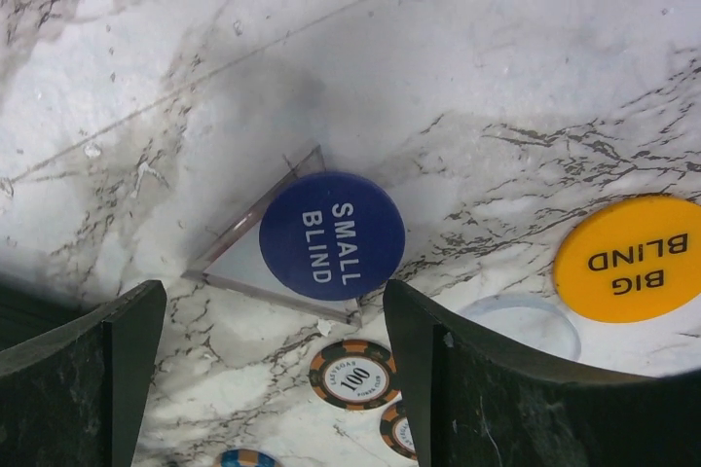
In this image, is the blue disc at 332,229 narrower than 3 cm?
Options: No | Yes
No
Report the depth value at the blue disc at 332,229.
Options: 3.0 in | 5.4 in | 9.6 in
5.4 in
